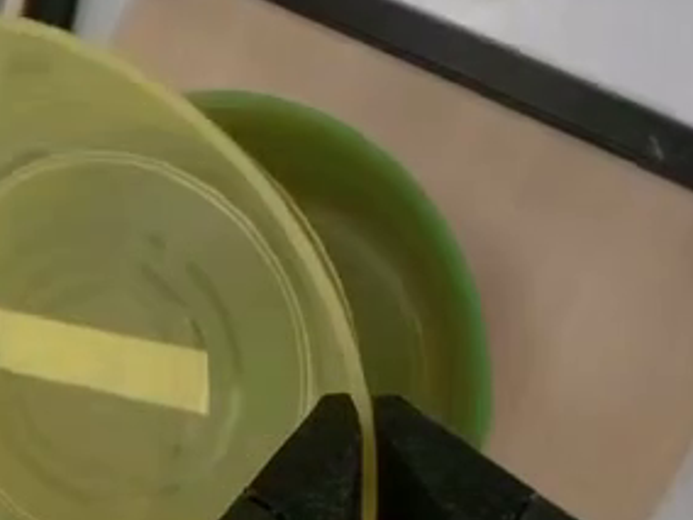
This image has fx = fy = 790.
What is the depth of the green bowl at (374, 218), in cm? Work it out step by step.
True size ≈ 9.2 cm
Edges: (279, 99), (486, 433)
Apparent size = √((486 - 279)² + (433 - 99)²) = 393 px
Depth = focal length × true size / apparent size = 790 × 9.2 / 393 = 18.5 cm
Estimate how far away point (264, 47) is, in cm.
23.3
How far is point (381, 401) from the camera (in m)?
0.10
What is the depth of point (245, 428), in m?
0.14
